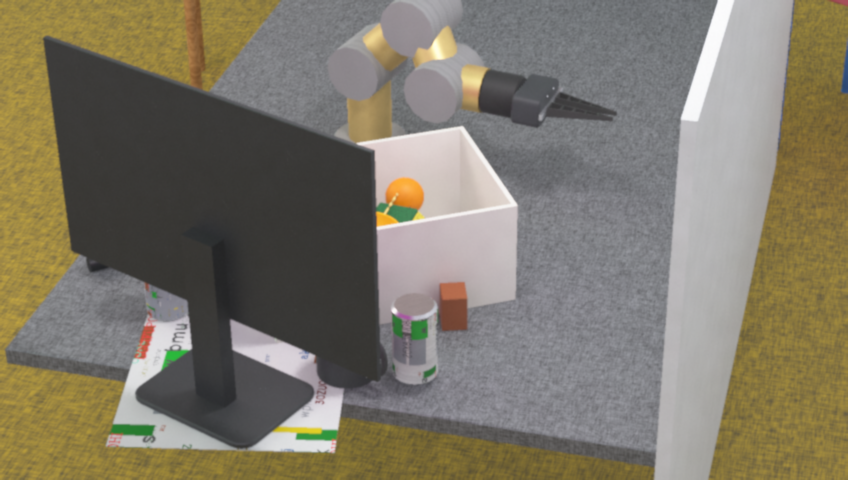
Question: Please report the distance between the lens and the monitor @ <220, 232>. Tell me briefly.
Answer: From the lens, the monitor @ <220, 232> is about 246 cm away.

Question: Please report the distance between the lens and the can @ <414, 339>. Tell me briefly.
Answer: From the lens, the can @ <414, 339> is about 260 cm away.

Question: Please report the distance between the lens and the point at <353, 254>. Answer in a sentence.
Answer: From the lens, the point at <353, 254> is about 232 cm away.

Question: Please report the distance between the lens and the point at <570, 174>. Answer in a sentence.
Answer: From the lens, the point at <570, 174> is about 316 cm away.

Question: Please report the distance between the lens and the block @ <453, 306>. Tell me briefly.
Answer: From the lens, the block @ <453, 306> is about 274 cm away.

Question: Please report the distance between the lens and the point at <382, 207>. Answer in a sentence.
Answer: From the lens, the point at <382, 207> is about 285 cm away.

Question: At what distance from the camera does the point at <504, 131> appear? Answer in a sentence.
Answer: From the look of it, the point at <504, 131> is 329 cm from the camera.

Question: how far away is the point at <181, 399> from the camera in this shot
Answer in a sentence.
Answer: Looking through the camera, the point at <181, 399> is about 261 cm away.

